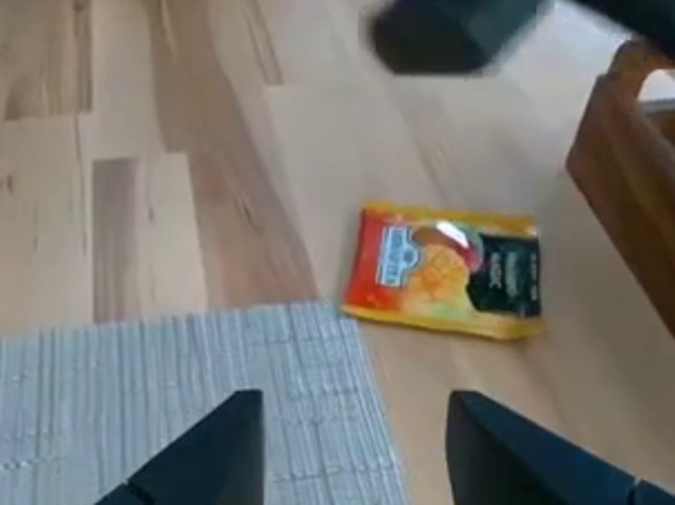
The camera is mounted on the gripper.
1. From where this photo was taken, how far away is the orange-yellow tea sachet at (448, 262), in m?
0.300 metres
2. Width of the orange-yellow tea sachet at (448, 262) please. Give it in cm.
7.5 centimetres
